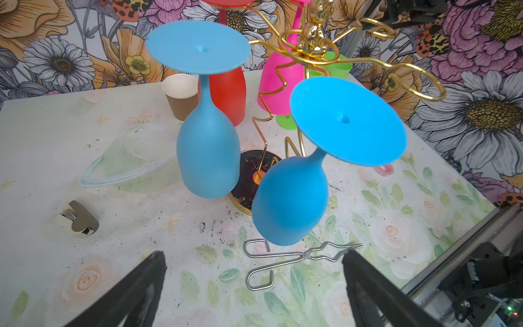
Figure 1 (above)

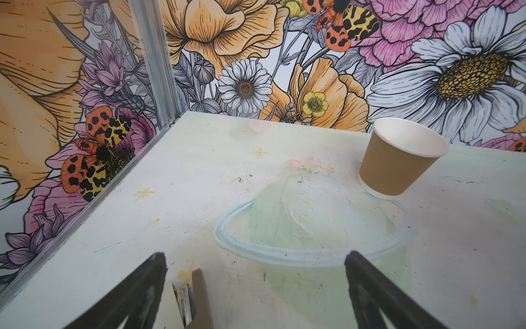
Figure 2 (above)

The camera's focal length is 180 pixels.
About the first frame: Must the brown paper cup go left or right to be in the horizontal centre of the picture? right
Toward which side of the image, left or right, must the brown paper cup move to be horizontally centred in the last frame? left
